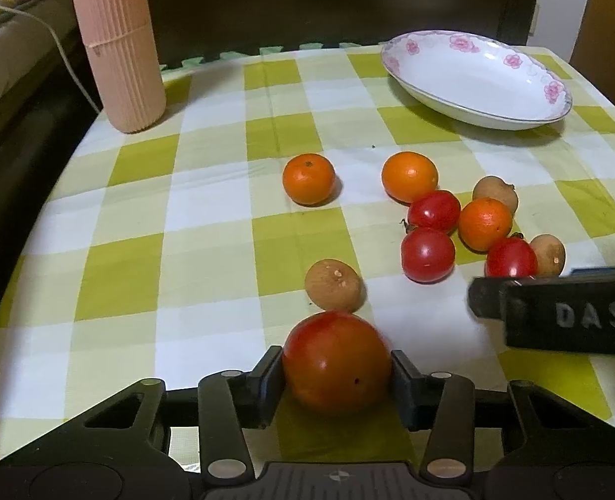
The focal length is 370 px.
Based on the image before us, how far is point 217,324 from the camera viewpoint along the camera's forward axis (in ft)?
0.600

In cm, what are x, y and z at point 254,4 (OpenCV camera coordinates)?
(-6.6, -27.6, 35.1)

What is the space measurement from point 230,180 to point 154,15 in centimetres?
27.3

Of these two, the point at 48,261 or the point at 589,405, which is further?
the point at 48,261

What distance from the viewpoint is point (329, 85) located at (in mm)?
330

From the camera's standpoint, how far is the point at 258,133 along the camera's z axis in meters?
0.286

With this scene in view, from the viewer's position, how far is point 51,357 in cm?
16.9

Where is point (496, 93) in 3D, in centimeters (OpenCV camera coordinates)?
(18.1, -15.8, 31.0)

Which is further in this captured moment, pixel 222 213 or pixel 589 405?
pixel 222 213

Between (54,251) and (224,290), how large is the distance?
0.448 ft

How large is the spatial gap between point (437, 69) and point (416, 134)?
0.116m

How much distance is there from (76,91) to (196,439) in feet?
1.241

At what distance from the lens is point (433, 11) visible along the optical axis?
36.3 centimetres

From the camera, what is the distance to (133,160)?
0.903ft

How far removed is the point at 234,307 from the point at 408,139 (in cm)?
18.6

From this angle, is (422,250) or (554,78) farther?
(554,78)

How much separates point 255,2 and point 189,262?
318 millimetres

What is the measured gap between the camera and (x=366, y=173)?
252 mm

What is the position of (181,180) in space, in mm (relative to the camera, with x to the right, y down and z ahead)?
(-91, -50, 254)

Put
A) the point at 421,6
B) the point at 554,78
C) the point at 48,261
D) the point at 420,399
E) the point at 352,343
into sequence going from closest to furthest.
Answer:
the point at 420,399, the point at 352,343, the point at 48,261, the point at 554,78, the point at 421,6

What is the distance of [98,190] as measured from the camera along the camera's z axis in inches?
10.00

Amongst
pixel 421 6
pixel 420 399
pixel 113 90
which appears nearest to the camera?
pixel 420 399

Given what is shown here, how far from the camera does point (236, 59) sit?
1.236ft
